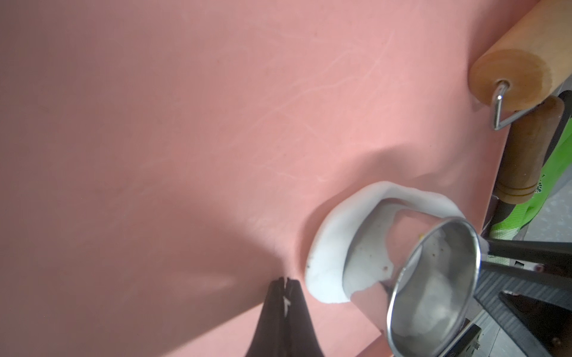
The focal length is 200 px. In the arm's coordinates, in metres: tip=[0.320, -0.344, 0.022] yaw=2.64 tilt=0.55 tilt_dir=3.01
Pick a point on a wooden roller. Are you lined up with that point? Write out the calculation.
Wooden roller: at (519, 58)
Going straight down, the gripper lands at: (280, 284)
Offset right in the image ≈ 0.132 m
Offset up in the image ≈ 0.103 m
Image right, in the arm's axes = (cos(yaw), sin(yaw)) = (cos(2.64), sin(2.64)) = (-0.877, 0.481)
Image up, in the arm's axes = (-sin(yaw), cos(yaw)) = (-0.481, -0.877)
Move = offset right * image right + offset up * image up = 0.132 * (-0.877, 0.481) + 0.103 * (-0.481, -0.877) = (-0.165, -0.027) m
Target = tip + move = (0.320, -0.344) + (-0.165, -0.027) = (0.155, -0.371) m
Distance to move = sqrt((-0.165)^2 + (-0.027)^2) = 0.167 m
Lined up (within 0.02 m)? 0.167 >= 0.02, so no
